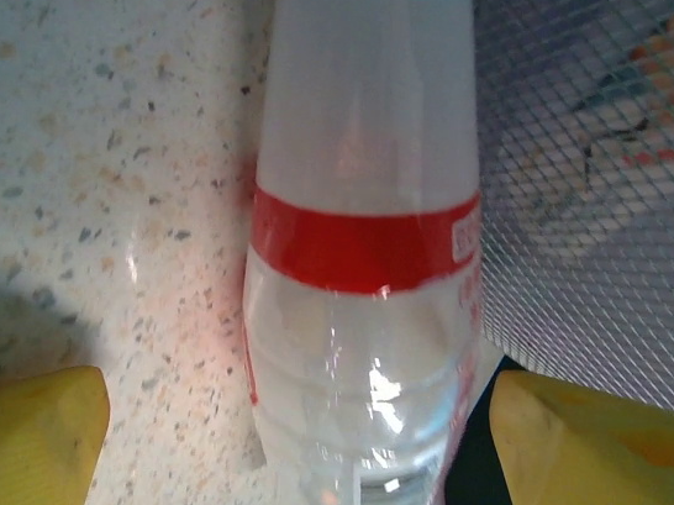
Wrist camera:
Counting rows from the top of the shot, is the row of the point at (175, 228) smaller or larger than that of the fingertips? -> smaller
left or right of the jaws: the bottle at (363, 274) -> right
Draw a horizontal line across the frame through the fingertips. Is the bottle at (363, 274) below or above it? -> above
